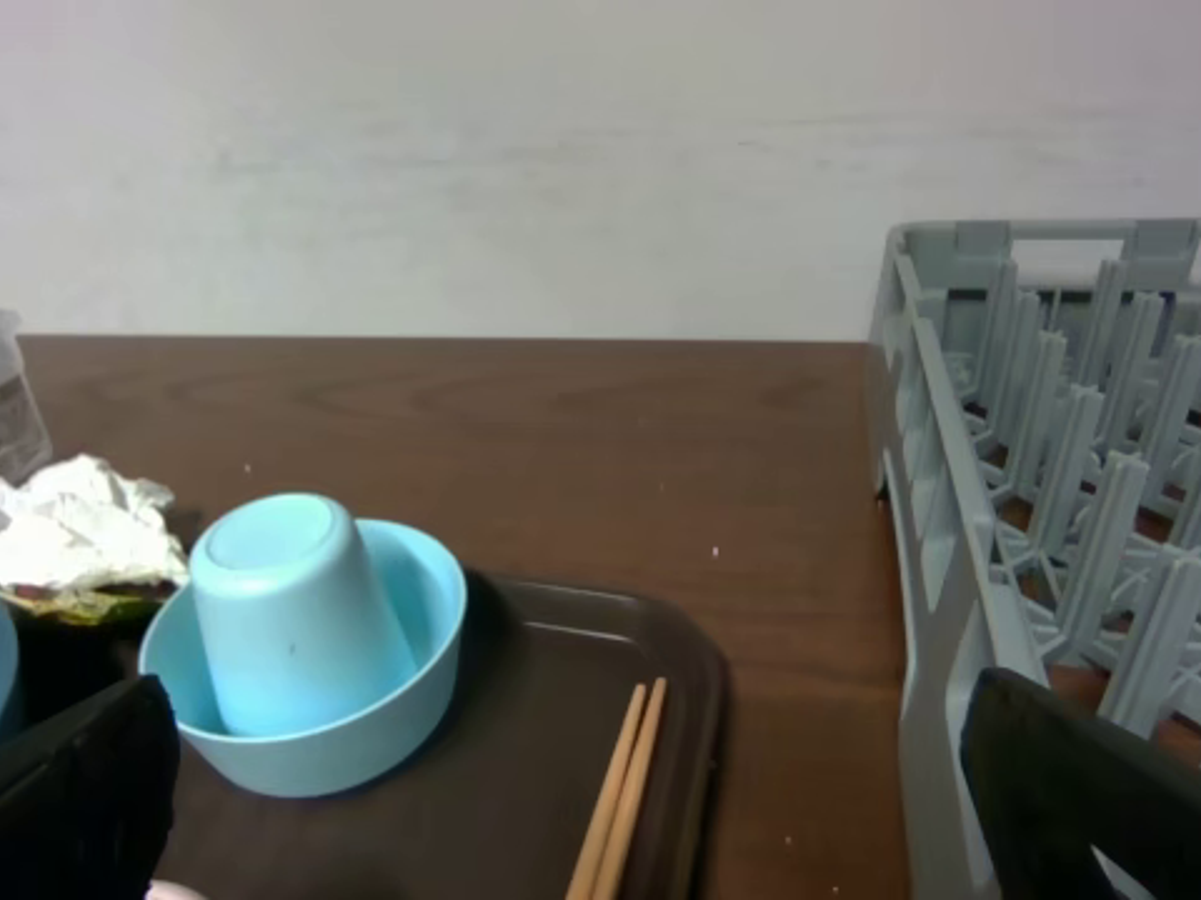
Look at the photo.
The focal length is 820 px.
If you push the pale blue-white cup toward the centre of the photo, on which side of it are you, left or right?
left
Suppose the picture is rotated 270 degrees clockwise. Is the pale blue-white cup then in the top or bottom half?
bottom
